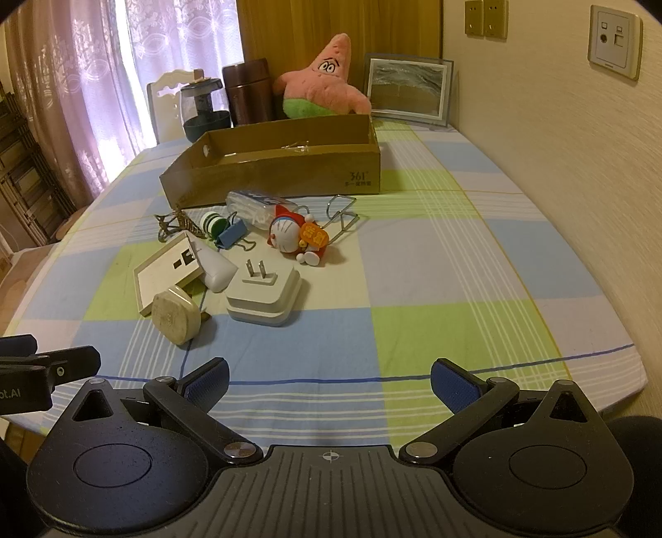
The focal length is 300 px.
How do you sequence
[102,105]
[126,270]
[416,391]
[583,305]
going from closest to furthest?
[416,391], [583,305], [126,270], [102,105]

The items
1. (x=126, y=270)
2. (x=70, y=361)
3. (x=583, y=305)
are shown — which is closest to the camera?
(x=70, y=361)

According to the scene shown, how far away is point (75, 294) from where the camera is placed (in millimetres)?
330

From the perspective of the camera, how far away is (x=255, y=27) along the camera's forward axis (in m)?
0.544

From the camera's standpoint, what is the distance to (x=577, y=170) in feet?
0.958

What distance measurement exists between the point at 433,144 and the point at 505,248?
343mm

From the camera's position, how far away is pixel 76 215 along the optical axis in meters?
1.599

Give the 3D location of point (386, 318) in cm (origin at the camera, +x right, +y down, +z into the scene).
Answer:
(5.1, 2.9, 27.8)

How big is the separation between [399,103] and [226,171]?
486 millimetres

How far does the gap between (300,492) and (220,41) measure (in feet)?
5.813

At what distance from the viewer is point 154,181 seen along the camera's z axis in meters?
0.552

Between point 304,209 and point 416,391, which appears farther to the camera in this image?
point 304,209

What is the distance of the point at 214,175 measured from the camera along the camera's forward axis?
1.344 ft

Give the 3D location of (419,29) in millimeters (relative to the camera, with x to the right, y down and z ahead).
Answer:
(224, -648, 557)

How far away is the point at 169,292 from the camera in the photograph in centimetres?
26.3

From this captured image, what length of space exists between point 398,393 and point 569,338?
0.187 metres

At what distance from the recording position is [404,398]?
0.728 ft

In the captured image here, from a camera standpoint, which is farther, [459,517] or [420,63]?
[420,63]

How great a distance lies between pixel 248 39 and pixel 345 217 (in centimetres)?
58.7

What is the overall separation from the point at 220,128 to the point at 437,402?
28.87 inches

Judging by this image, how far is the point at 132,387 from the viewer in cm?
23.7

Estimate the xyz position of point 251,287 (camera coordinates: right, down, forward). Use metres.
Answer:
(-0.072, 0.001, 0.278)

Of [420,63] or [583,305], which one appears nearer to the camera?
[583,305]
